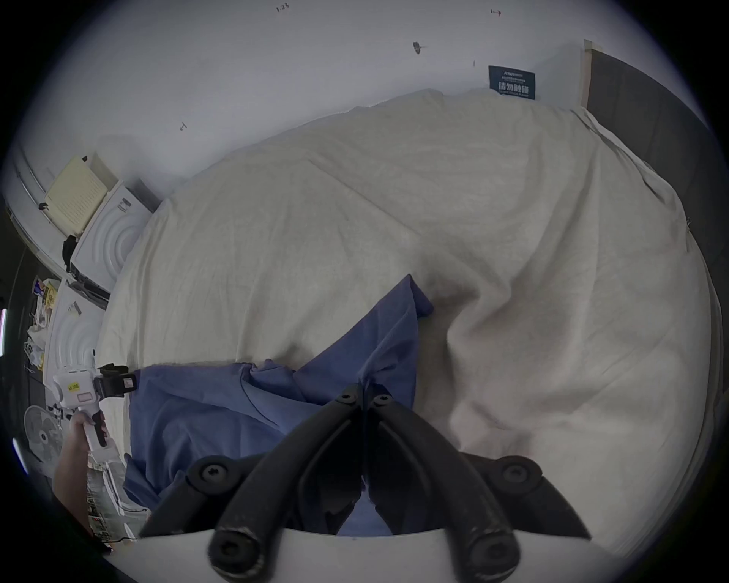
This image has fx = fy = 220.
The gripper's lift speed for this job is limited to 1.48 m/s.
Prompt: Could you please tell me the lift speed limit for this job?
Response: 1.48 m/s

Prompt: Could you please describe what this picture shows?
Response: A fisheye view from a gripper shows its black jaws at a blue cloth on a large surface covered in pale fabric, with a hand holding another gripper device at the left.

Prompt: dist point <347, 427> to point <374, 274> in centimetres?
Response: 13.6

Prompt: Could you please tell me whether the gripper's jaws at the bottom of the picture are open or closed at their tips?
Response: Closed at the tips

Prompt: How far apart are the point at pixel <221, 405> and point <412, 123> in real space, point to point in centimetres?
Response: 52.2

